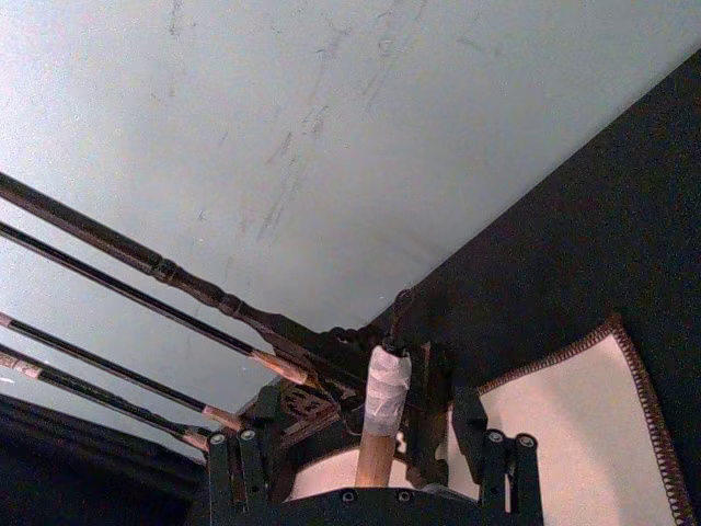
| camera-to-point at (556,473) distance | 197 millimeters |
| camera-to-point at (126,144) distance | 389 millimeters |
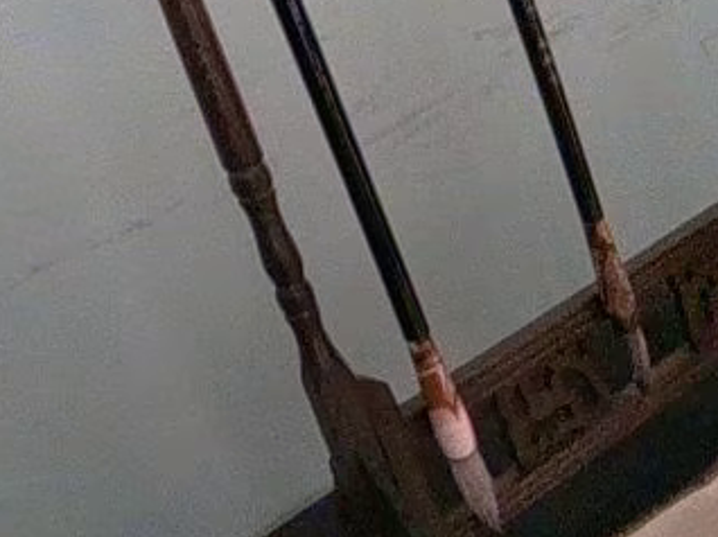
| camera-to-point at (369,1) distance | 432 millimeters |
| camera-to-point at (64,247) distance | 394 millimeters |
